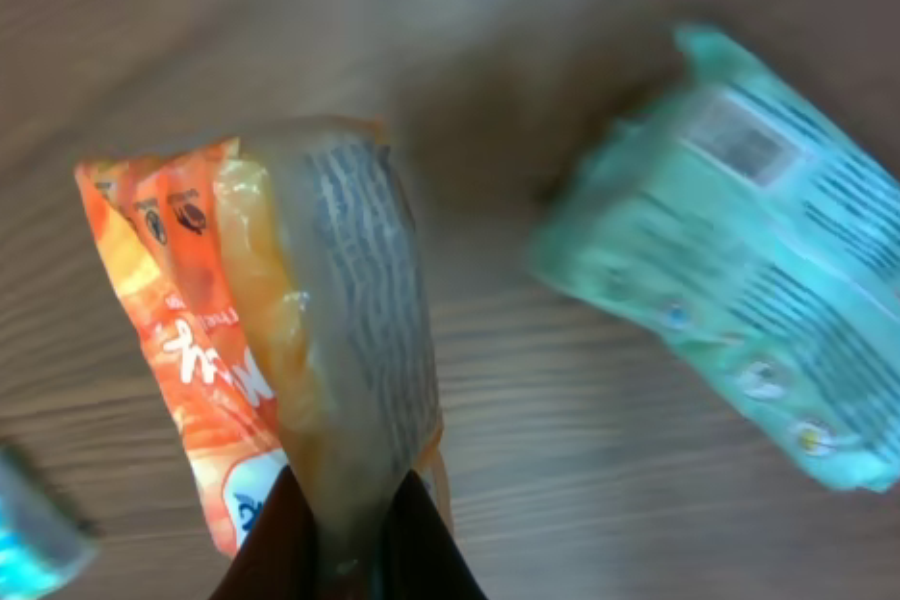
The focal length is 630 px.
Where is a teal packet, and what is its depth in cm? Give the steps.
Position in the image: (735, 233)
Endpoints: (709, 382), (871, 160)
Size in the image = √((871 − 709)² + (382 − 160)²) = 275 px
Physical size ≈ 7.1 cm
Distance = focal length × physical size / size in the image = 630 × 7.1 / 275 = 16.3 cm
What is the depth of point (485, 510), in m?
0.25
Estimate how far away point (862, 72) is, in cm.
16.5
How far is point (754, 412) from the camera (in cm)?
17.8
